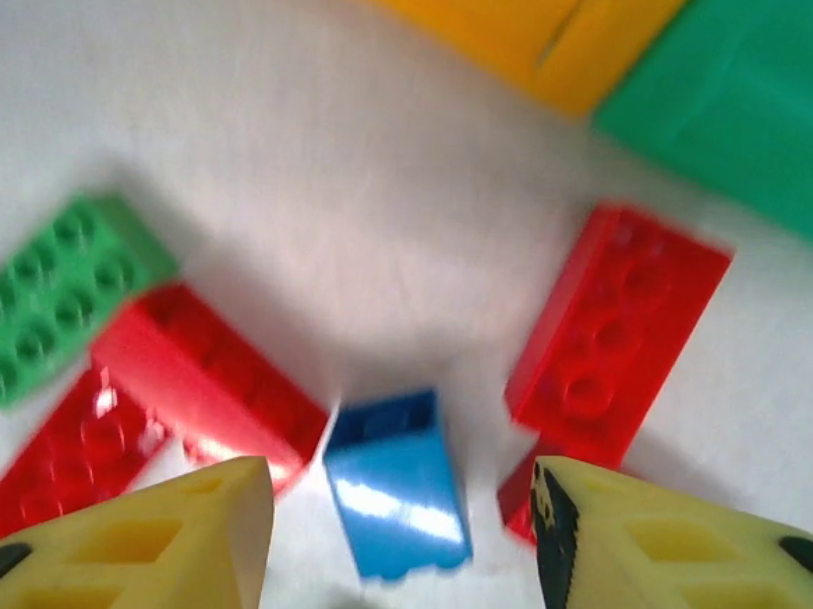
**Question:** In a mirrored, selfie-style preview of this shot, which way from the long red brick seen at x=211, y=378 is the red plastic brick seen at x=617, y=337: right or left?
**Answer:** left

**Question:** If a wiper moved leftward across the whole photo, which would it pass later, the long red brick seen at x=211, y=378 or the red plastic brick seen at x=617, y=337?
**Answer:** the long red brick

